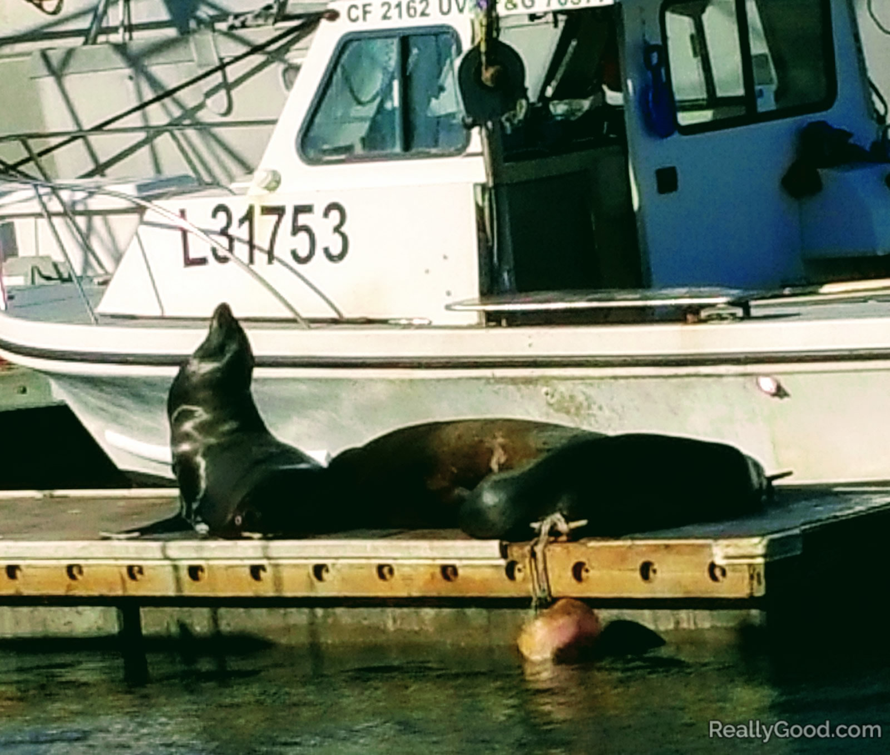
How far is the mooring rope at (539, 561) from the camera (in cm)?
1759.4
